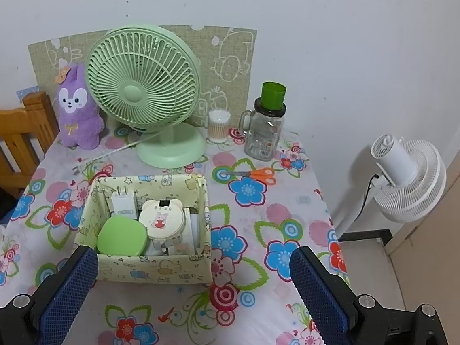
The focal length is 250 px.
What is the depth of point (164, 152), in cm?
58.1
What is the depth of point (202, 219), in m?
0.38
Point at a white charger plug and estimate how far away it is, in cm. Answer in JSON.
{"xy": [122, 204], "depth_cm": 40.9}
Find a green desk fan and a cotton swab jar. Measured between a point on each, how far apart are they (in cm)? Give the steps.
Green desk fan: pixel (142, 86), depth ≈ 38.2 cm
Cotton swab jar: pixel (219, 123), depth ≈ 59.5 cm
Offset in the image plane ≈ 14.8 cm
Depth offset = 59.5 − 38.2 = 21.3 cm
Distance = √(offset in the image plane² + depth offset²) = √(14.8² + 21.3²) = 25.9 cm
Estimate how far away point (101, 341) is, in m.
0.30
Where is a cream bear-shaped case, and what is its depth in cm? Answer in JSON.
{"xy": [162, 221], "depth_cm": 39.1}
